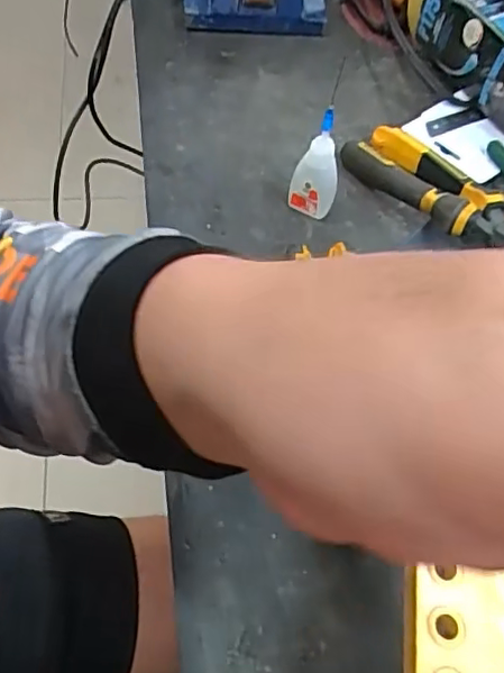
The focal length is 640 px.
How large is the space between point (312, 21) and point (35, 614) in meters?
0.58

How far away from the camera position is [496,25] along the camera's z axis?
522 mm

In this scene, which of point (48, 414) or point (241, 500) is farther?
point (241, 500)

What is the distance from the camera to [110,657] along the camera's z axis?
50.0 centimetres

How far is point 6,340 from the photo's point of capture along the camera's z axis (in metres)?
0.26

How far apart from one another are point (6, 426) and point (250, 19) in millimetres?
478

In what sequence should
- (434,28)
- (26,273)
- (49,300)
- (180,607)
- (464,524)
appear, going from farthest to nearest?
(434,28)
(180,607)
(26,273)
(49,300)
(464,524)

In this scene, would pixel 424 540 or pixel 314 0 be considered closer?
pixel 424 540

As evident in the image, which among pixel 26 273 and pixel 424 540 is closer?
pixel 424 540

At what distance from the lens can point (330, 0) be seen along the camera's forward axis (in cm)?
65.0

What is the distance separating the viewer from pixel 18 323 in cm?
25.7

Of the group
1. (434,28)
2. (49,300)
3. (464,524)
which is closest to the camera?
(464,524)

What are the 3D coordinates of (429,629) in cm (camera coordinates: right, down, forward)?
(7.4, 12.3, 26.7)

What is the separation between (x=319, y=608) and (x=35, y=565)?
266 millimetres

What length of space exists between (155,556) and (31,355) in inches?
13.70

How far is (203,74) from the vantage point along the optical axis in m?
0.59

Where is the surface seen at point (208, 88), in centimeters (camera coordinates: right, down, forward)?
(-4.1, -22.5, 58.9)

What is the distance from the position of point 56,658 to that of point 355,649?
0.897ft

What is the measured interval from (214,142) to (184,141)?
0.03 meters

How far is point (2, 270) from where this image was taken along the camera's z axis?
0.931ft

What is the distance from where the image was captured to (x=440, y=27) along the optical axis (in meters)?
0.57

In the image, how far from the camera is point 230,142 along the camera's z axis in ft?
1.79

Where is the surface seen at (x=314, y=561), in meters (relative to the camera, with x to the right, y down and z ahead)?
(0.035, 0.128, 0.362)
